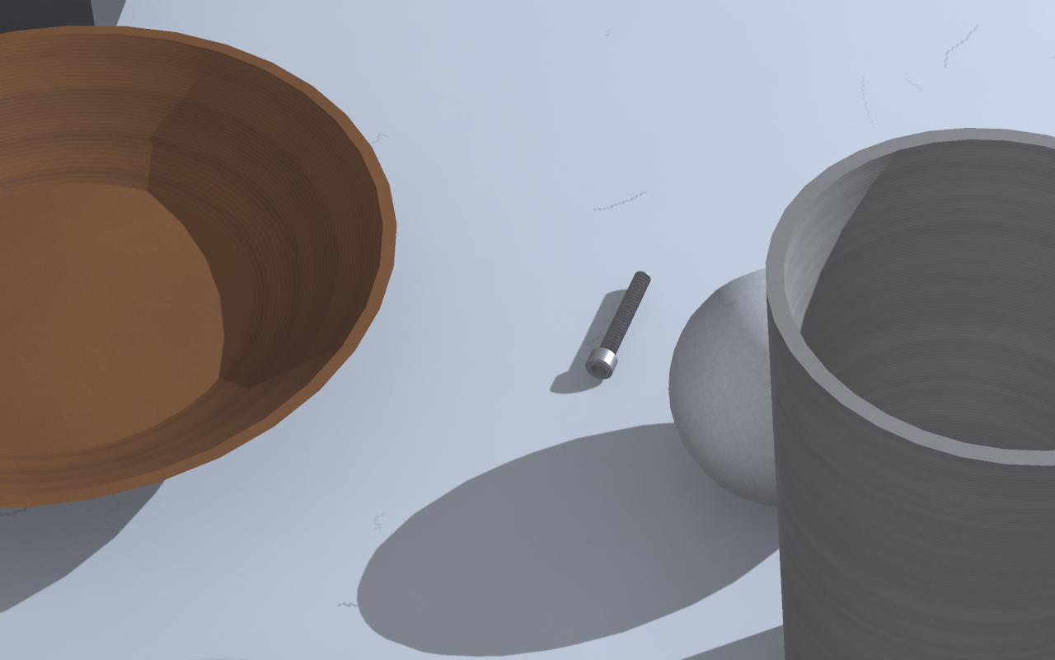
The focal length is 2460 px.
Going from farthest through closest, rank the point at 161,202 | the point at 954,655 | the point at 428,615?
the point at 161,202 → the point at 428,615 → the point at 954,655

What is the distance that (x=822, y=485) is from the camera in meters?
0.398

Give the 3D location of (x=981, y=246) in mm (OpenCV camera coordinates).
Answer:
(80, -15, 434)

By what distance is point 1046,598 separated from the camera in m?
0.398

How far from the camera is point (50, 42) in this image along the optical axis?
579mm

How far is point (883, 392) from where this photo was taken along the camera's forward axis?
453 millimetres

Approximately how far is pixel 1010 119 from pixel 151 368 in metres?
0.216

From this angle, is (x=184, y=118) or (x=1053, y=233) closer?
(x=1053, y=233)

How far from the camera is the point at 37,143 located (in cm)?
57.5

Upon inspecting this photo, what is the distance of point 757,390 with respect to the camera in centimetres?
47.7

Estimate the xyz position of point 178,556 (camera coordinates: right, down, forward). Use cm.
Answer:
(-7.1, 4.6, 50.0)

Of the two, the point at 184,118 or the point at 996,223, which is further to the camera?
the point at 184,118

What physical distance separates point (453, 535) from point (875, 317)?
0.359 feet

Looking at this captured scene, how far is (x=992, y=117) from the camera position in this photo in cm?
59.6

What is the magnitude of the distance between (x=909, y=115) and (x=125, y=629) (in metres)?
0.232

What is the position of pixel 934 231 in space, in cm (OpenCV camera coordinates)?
(7.1, -1.7, 43.2)

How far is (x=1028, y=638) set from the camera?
1.337 feet

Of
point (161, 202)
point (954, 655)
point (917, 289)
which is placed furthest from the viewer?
point (161, 202)

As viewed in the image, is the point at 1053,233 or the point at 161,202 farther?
the point at 161,202

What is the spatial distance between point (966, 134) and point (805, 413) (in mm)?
64

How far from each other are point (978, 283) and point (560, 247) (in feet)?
0.474

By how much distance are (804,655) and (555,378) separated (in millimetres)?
113

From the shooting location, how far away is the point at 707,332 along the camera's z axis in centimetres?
48.6
